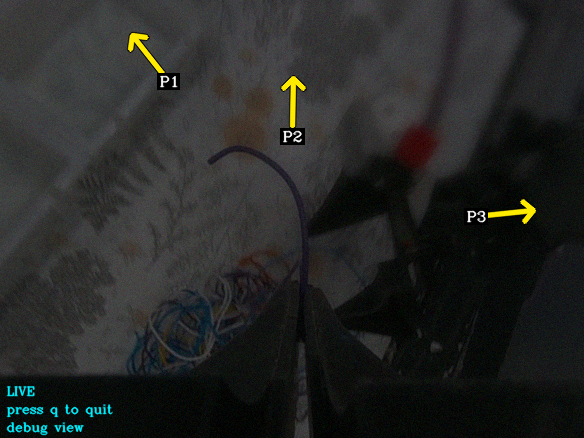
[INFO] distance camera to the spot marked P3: 9.4 in.
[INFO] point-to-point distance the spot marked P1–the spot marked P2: 6.4 in.
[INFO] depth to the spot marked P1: 17.8 in.
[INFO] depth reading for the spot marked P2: 19.8 in.
